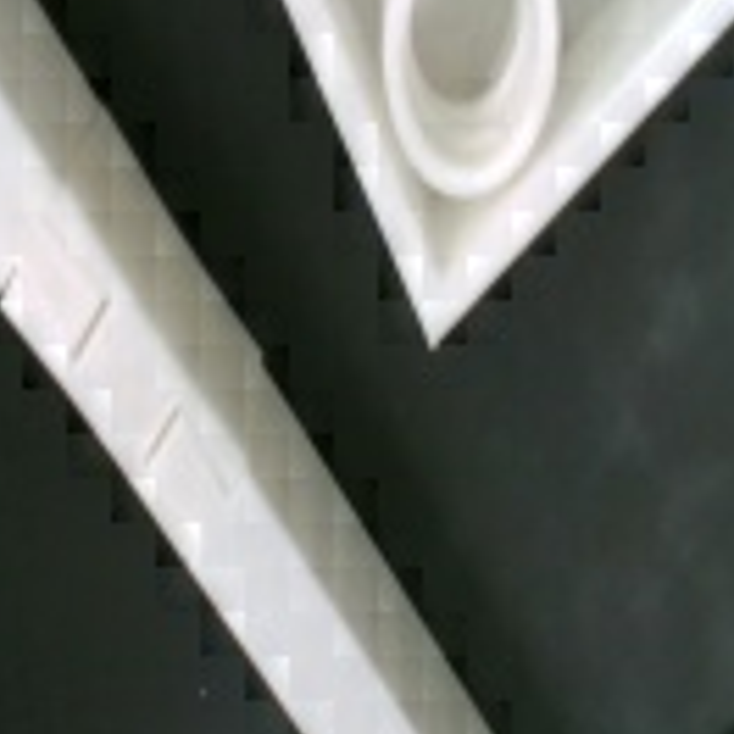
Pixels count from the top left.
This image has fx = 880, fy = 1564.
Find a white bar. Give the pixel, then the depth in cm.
(130, 380), 18.4 centimeters

